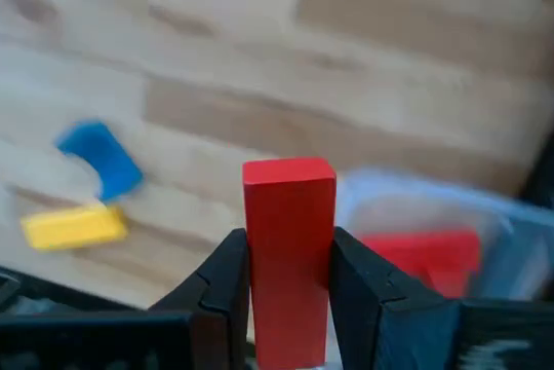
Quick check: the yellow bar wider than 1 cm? Yes
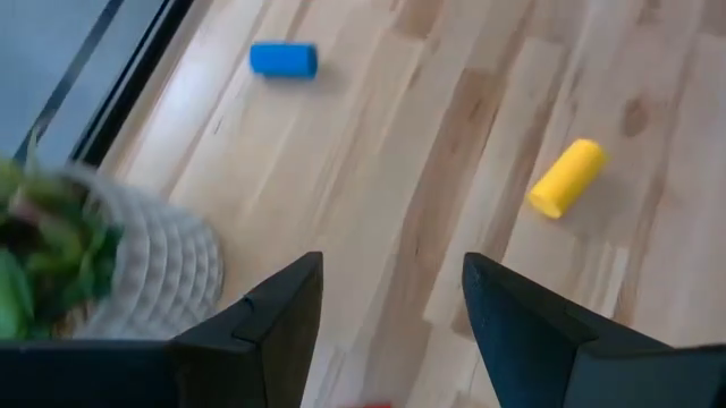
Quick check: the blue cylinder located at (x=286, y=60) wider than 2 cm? Yes
